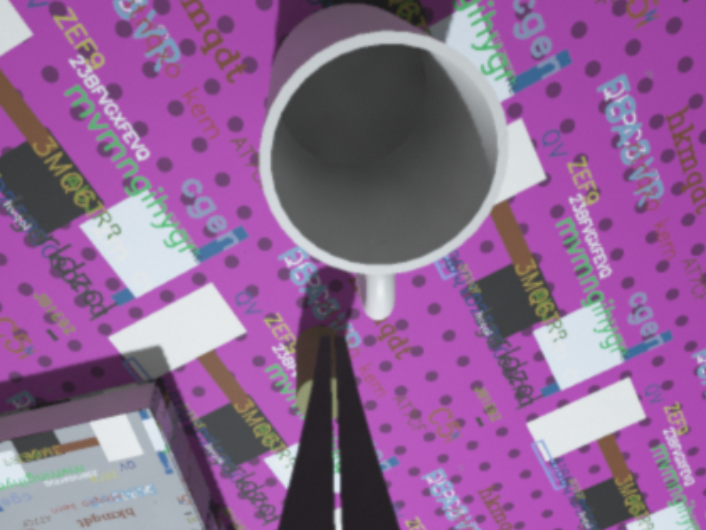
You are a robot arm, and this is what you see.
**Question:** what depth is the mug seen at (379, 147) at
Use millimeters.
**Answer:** 279 mm from the camera.

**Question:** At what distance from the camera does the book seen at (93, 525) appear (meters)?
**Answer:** I'd say 0.331 m.

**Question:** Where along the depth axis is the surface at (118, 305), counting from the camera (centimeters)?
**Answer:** Somewhere near 30.5 cm.

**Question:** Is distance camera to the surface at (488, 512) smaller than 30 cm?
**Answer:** no

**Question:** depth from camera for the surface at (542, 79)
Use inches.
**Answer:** Approximately 10.9 in.

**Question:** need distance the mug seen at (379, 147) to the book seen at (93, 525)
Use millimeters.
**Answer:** It's about 243 mm.

